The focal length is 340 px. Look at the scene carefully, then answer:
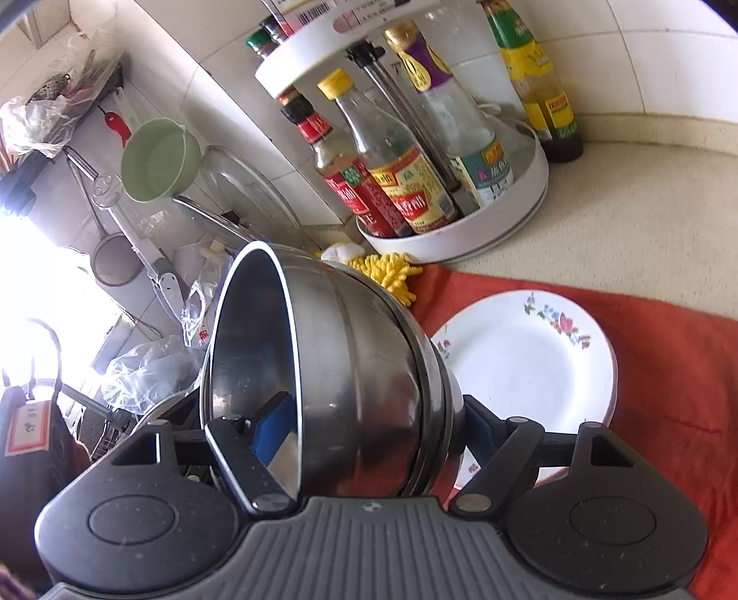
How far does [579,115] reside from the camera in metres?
0.38

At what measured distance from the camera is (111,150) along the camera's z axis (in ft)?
1.68

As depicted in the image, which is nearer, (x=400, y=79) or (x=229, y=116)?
(x=400, y=79)

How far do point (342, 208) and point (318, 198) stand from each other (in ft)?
0.15

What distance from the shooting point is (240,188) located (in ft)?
1.69

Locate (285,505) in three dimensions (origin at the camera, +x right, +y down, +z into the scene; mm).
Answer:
(-16, 35, 56)

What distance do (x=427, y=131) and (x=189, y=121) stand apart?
50.3 cm

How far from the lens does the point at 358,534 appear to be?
0.161 ft

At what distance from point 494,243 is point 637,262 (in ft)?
0.56

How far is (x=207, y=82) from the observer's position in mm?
397

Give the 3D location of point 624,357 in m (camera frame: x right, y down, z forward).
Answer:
(0.200, 0.030, 0.217)

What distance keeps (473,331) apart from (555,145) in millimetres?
308

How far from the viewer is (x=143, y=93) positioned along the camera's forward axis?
510 millimetres

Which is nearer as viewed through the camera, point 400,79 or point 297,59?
point 297,59

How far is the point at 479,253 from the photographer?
0.39 meters

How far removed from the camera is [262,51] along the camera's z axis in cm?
33.4

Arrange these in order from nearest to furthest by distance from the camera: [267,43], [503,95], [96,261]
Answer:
[267,43], [503,95], [96,261]

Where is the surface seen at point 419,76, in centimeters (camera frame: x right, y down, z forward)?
(4.6, -23.1, 26.5)

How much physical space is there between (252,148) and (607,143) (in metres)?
0.57

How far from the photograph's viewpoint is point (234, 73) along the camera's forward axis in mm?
394

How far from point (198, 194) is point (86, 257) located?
29.3cm

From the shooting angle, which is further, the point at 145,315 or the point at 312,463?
the point at 145,315

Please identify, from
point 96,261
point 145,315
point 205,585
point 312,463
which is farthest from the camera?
point 145,315
